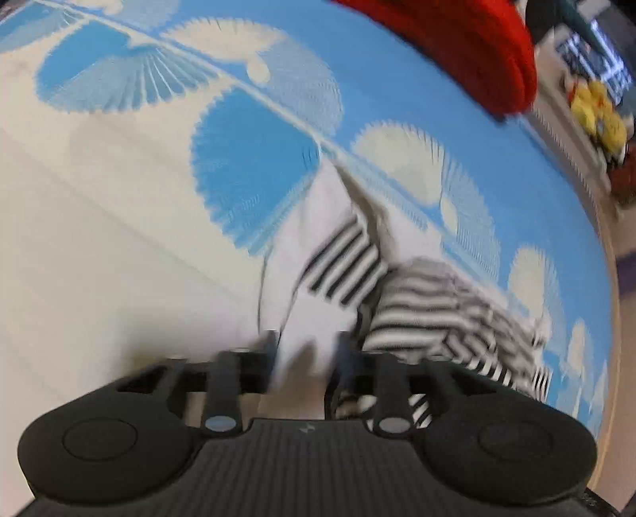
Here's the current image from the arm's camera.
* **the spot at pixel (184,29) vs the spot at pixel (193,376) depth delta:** 185 mm
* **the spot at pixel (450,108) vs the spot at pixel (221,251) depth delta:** 208 mm
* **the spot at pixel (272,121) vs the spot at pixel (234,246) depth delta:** 48 mm
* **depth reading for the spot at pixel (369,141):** 318 mm
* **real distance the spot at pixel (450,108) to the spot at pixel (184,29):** 450 mm
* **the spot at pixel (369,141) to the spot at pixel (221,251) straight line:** 216 mm
